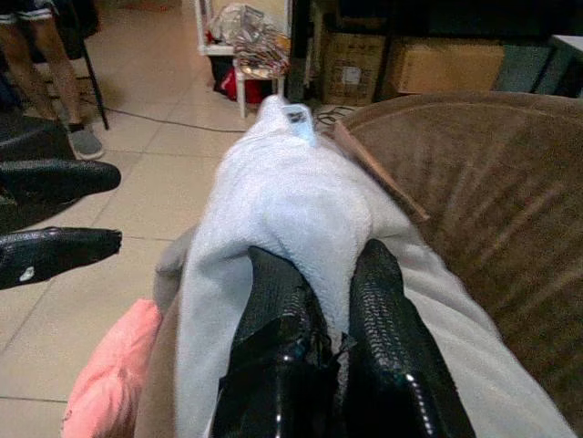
How much more distant than the surface at (308, 221) is the pink cushion at (110, 374) (centimetres)? Number only.
49.9

Does the surface at (527, 304) lie beyond 60 cm of the camera?
Nope.

Say the depth of the surface at (369, 300). Measure in centimetres. Number only.
6.5

Is the distance from the camera to the surface at (358, 217) smaller than the distance from the camera to the surface at (128, 382)?
Yep.

Say the depth of the surface at (555, 301). Measure in centimetres. Number only.
44.4

Estimate depth: the surface at (299, 228). Measure in centimetres. Number only.
7.6

What is the true 3D distance from the surface at (308, 221) to the pink cushion at (110, 374) (centimetres)? Number only.
62.3

